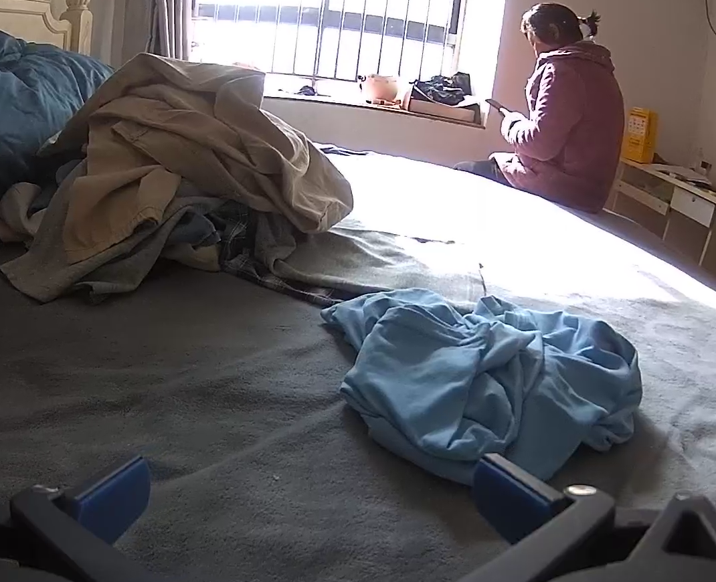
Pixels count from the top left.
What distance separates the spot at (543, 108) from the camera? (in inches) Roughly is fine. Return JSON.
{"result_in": 55}
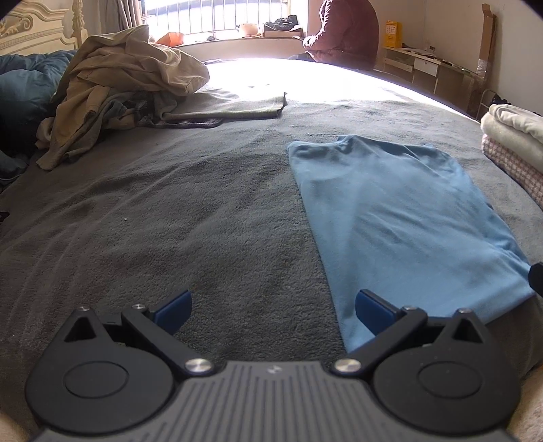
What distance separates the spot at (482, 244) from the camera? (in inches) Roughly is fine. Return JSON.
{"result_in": 8}
